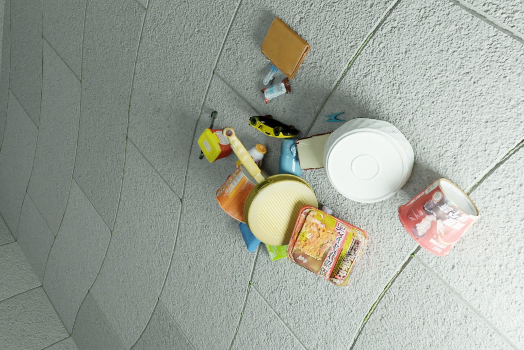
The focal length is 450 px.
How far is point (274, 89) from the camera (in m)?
1.195
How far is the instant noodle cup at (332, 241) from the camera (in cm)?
113.0
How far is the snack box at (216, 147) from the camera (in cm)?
136.6
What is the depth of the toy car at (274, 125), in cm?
120.8
